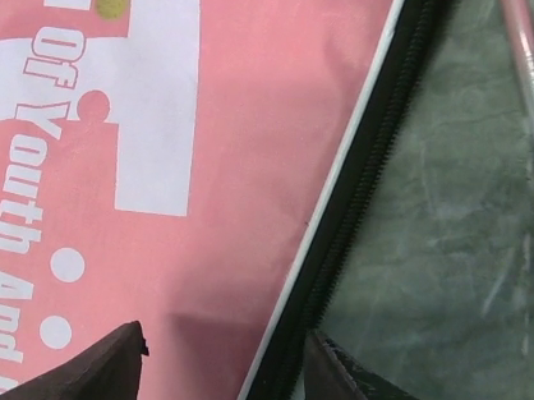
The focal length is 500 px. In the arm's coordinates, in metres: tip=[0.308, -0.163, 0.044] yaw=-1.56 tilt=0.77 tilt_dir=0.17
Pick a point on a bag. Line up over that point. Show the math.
Bag: pixel (152, 145)
Going straight down, the gripper lands at: (233, 323)
Gap right in the image ~ -0.026 m
Gap up in the image ~ 0.057 m
Image right, in the arm's axes = (cos(yaw), sin(yaw)) = (cos(-1.56), sin(-1.56)) = (0.011, -1.000)
Image up, in the arm's axes = (-sin(yaw), cos(yaw)) = (1.000, 0.011)
Move = gap right * image right + gap up * image up = -0.026 * (0.011, -1.000) + 0.057 * (1.000, 0.011) = (0.057, 0.027) m
Goal = tip + move = (0.308, -0.163) + (0.057, 0.027) = (0.365, -0.136) m
Distance to move = sqrt(0.057**2 + 0.027**2) = 0.063 m
Lined up before the move (within 0.02 m)? 0.063 >= 0.02, so no
